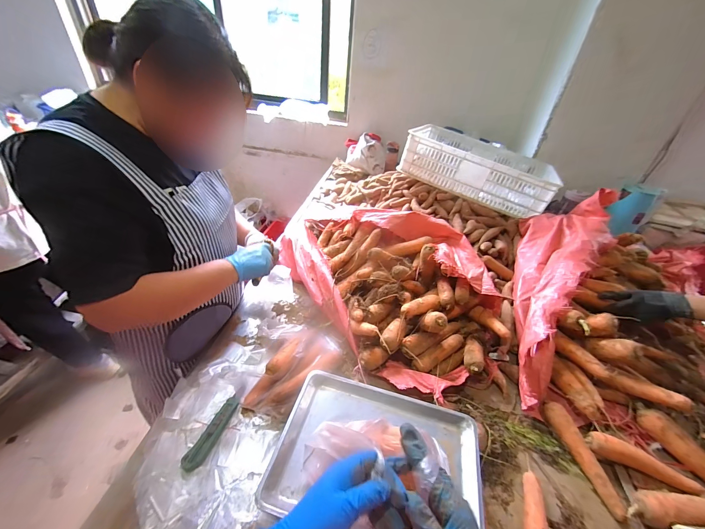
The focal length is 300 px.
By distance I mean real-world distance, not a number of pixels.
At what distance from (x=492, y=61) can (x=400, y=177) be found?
840mm

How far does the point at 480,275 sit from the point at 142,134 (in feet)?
2.807

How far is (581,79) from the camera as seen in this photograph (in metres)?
1.360

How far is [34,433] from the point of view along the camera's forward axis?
132.3cm

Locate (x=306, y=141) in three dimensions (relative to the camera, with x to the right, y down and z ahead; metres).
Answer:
(-0.312, -0.826, 1.998)

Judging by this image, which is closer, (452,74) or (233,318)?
(233,318)

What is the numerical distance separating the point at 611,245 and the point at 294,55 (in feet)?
6.417

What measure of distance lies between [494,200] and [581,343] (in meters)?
0.616

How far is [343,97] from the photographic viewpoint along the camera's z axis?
1886 mm

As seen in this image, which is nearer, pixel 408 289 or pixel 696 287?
pixel 408 289

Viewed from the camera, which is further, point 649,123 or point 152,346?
point 649,123

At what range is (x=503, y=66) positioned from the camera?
1.544m

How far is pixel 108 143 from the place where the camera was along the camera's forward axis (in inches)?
20.60

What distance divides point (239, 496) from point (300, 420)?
15.8 centimetres

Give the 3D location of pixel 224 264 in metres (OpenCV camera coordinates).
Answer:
(-0.271, -0.001, 0.629)

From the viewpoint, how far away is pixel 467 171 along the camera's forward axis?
116.5cm

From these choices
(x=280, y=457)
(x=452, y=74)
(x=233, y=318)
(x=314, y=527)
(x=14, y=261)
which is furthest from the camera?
(x=452, y=74)

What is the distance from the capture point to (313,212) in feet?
4.646

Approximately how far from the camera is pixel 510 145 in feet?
5.407

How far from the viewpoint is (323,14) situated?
1.684 m

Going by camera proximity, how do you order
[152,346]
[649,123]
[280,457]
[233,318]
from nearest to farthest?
1. [280,457]
2. [152,346]
3. [233,318]
4. [649,123]

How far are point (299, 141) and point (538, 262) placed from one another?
165.4cm

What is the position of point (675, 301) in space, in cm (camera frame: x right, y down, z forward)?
(78.8, 9.0, 72.4)
